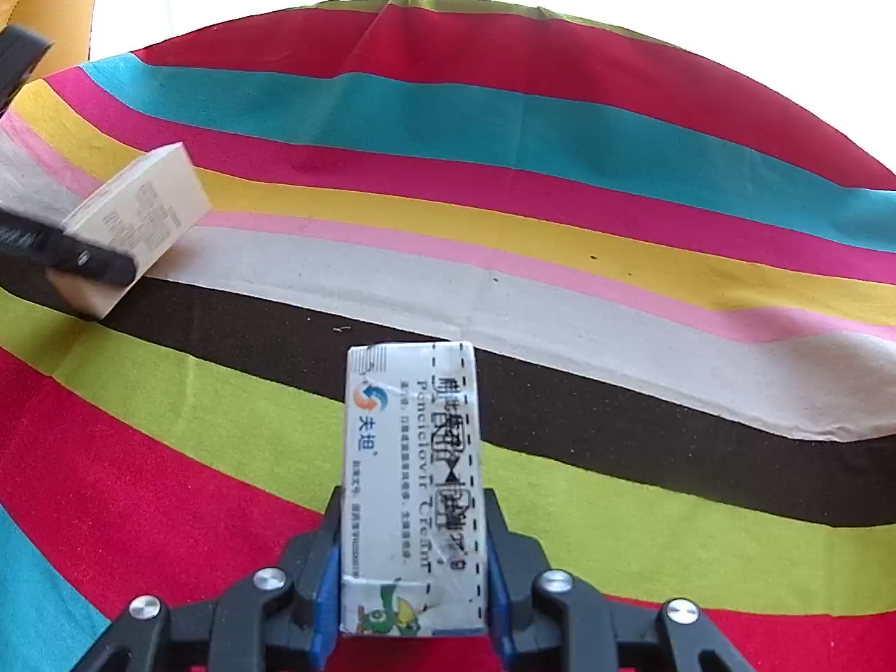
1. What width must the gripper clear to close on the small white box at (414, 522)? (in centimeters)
3.3 centimeters.
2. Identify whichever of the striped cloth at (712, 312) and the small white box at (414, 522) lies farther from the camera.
The striped cloth.
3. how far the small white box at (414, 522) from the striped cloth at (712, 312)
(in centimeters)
21.3 centimeters.
